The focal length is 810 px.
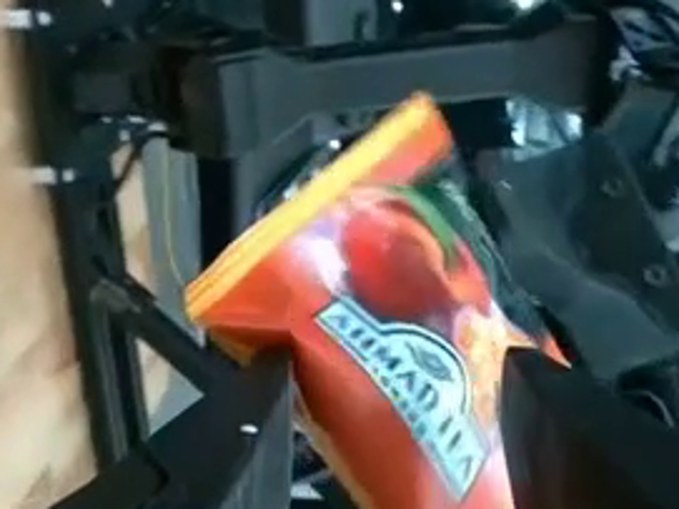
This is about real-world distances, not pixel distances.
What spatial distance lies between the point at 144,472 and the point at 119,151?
1.994 feet

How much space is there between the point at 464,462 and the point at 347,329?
0.080 feet

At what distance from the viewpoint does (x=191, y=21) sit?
0.55m

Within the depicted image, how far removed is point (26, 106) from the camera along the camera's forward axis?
538 millimetres

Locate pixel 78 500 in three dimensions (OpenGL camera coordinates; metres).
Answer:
(-0.020, -0.019, -0.063)

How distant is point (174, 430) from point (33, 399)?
535 mm

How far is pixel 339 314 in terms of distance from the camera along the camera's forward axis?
10.9 centimetres

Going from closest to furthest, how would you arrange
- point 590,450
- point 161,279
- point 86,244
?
point 590,450 < point 86,244 < point 161,279

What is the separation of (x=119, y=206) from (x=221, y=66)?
19.8cm

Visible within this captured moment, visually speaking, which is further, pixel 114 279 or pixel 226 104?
pixel 114 279

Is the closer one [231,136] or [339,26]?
[231,136]

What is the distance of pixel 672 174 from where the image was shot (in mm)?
227

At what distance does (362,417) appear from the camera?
10.7cm

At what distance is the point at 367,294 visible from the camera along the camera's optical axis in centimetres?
11.2

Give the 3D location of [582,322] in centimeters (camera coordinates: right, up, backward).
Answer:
(5.7, -1.6, -19.5)

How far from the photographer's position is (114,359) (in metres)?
0.66

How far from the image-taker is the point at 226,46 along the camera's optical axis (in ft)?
1.69

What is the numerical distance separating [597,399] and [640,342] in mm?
119

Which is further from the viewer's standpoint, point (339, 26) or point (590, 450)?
point (339, 26)

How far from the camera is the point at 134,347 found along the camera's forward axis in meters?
0.69

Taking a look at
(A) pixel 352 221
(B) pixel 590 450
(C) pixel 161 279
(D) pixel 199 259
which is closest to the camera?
(B) pixel 590 450

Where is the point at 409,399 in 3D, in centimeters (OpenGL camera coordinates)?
(0.9, -1.9, -10.9)

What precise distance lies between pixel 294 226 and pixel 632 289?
0.12 metres
